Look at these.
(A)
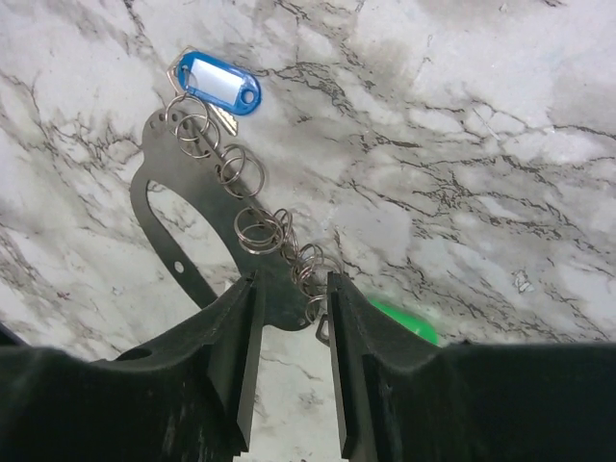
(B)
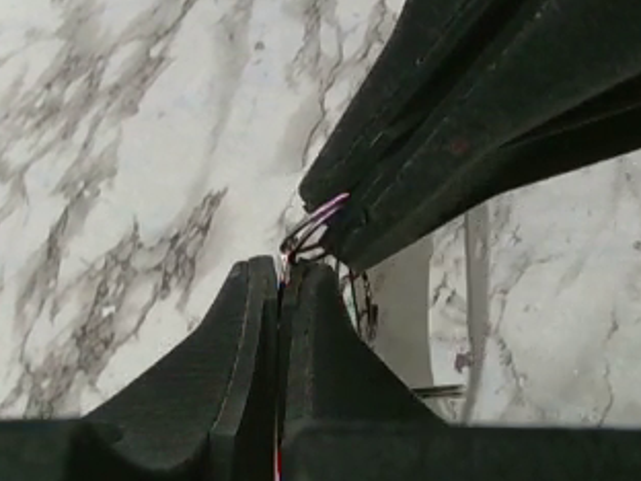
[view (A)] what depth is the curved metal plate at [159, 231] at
Roughly 9.5 inches.

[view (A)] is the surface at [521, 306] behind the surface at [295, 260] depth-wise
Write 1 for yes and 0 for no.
0

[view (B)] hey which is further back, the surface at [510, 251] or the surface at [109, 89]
The surface at [109, 89].

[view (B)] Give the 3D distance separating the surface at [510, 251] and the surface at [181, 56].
Roughly 10.2 inches.

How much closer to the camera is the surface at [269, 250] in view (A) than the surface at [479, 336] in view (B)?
5.8 inches.

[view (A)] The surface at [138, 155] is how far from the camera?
Roughly 9.1 inches.

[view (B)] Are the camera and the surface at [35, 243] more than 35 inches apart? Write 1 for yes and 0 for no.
0

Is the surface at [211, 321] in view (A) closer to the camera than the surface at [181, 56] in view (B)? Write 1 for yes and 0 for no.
1

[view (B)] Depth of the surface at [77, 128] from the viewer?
Roughly 20.4 inches.

